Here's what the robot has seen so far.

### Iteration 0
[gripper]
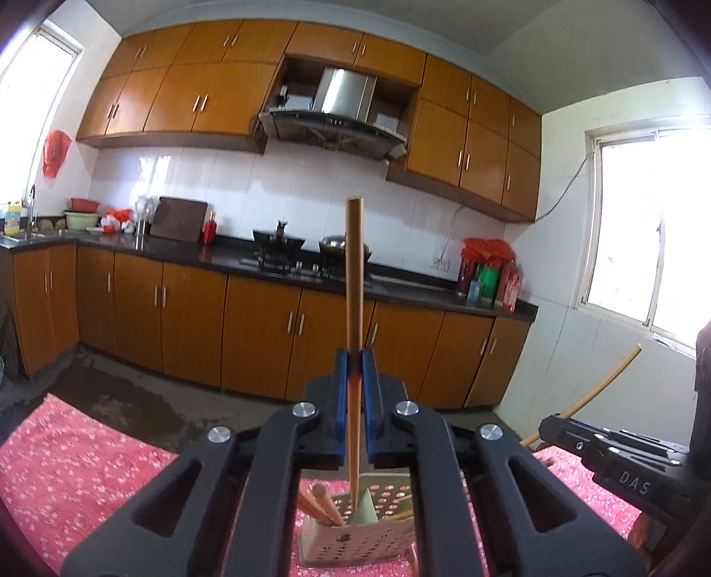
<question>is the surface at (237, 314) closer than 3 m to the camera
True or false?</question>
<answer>True</answer>
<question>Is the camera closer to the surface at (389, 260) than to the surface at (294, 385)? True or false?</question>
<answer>False</answer>
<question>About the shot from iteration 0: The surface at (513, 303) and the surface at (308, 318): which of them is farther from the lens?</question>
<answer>The surface at (513, 303) is further.</answer>
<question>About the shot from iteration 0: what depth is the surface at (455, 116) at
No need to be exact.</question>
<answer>The depth is 1.5 m.</answer>

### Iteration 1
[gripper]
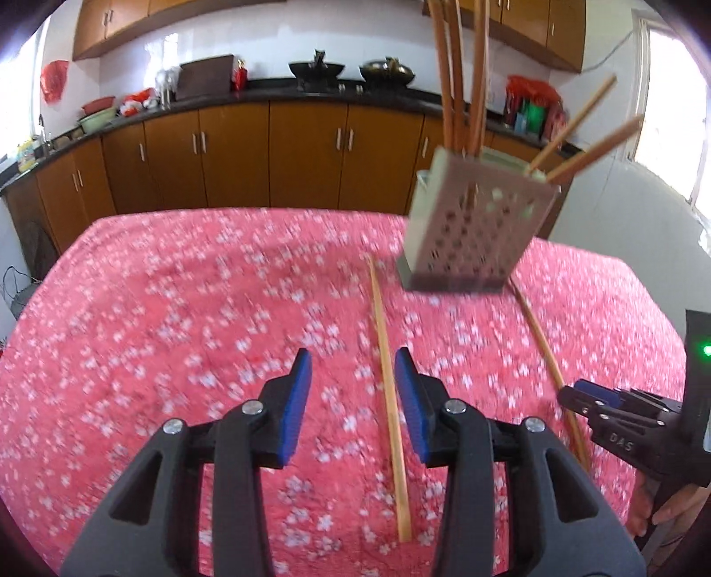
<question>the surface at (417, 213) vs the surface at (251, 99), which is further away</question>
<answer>The surface at (251, 99) sits farther back.</answer>
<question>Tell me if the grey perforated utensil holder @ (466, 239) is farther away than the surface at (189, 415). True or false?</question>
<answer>True</answer>

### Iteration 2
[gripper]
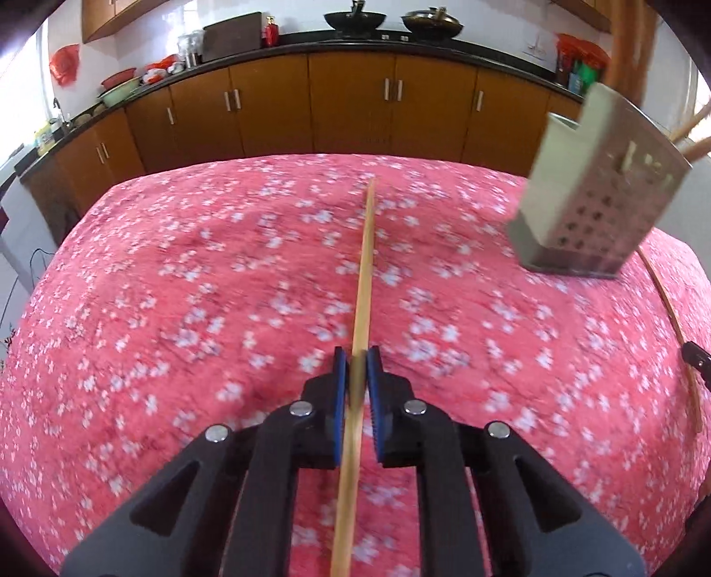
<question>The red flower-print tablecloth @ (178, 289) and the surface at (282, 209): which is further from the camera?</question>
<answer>The surface at (282, 209) lies farther out.</answer>
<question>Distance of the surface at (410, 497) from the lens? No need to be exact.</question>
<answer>Approximately 0.1 m.</answer>
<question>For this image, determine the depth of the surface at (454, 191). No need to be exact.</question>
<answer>0.2 m.</answer>
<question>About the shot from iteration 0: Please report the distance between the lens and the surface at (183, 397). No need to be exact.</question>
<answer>I'd say 1.2 m.</answer>
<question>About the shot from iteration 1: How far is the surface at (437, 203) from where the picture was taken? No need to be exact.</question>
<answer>Estimated at 0.2 m.</answer>
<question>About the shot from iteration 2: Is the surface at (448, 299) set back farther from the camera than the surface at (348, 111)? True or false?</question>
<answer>False</answer>
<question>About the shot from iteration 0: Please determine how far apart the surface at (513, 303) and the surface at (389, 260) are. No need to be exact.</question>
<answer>My estimate is 1.0 m.</answer>
